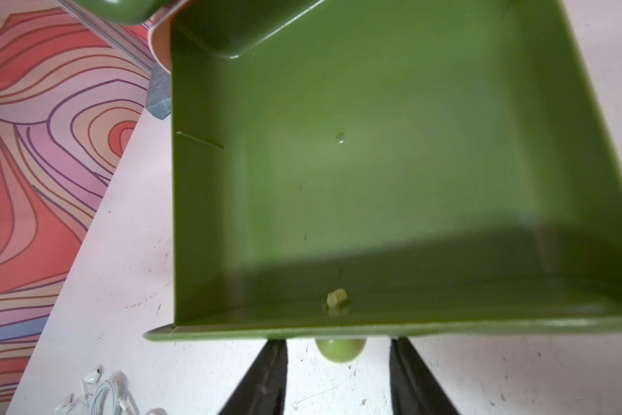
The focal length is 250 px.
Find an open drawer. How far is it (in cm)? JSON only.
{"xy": [384, 161], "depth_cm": 13.0}
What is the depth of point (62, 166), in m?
0.498
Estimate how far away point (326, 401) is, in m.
0.178
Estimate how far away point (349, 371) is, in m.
0.177
